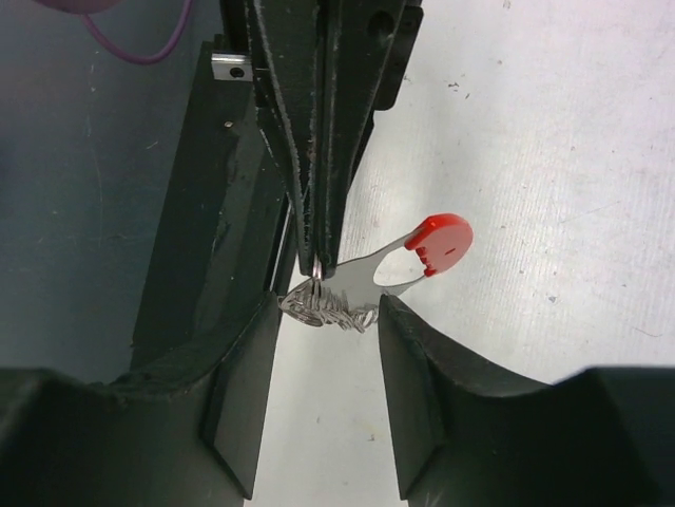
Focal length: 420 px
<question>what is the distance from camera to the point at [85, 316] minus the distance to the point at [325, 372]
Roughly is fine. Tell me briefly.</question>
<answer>By about 8 centimeters.</answer>
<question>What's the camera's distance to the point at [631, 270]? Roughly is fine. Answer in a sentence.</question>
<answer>I'd say 32 centimeters.</answer>
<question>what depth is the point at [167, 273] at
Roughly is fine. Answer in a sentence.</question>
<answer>It's 43 centimeters away.</answer>
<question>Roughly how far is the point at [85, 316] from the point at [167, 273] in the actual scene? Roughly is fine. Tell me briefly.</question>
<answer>12 centimeters</answer>
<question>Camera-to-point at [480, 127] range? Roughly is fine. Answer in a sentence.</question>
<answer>The camera is 36 centimeters from the point at [480, 127].</answer>
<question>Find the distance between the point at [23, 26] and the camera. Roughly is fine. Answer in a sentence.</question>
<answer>It's about 52 centimeters away.</answer>
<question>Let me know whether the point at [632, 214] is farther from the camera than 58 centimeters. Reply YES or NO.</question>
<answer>NO</answer>
